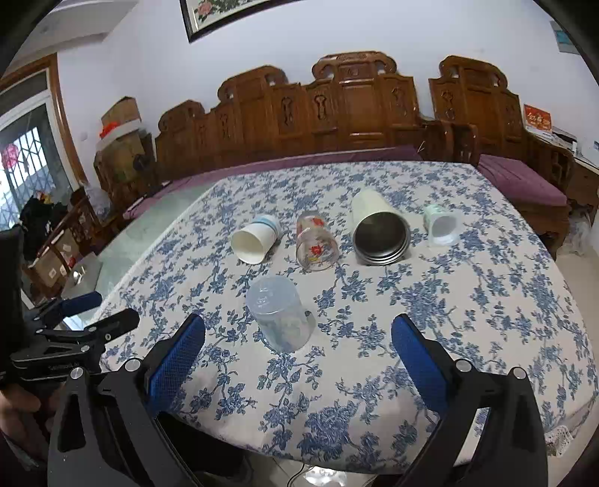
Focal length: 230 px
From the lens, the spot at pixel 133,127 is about 146.5 cm away.
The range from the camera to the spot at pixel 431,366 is 7.1 cm.
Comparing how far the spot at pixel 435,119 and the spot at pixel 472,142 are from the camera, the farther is the spot at pixel 435,119.
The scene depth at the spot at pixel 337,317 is 29.0 cm.
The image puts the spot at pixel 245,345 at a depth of 28.2 cm.
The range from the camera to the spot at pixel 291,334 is 24.5 cm.
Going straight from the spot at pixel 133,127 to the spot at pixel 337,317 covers 229.2 cm.
